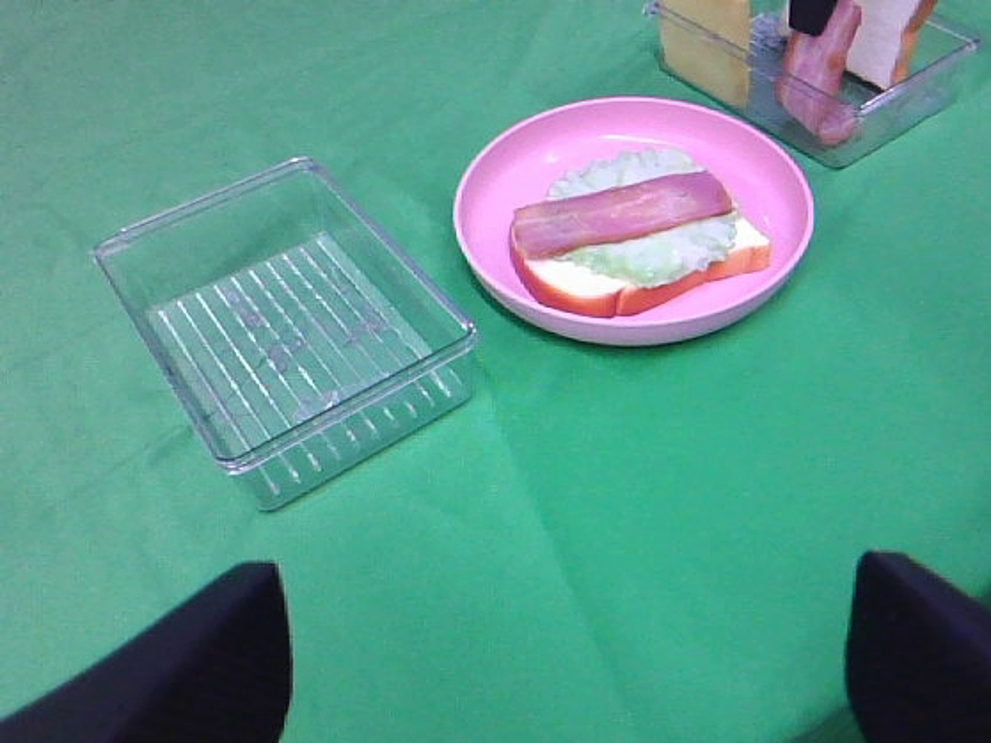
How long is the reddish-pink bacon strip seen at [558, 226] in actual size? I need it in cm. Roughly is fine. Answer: 13 centimetres
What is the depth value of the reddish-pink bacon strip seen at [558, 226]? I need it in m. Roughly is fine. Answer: 0.51 metres
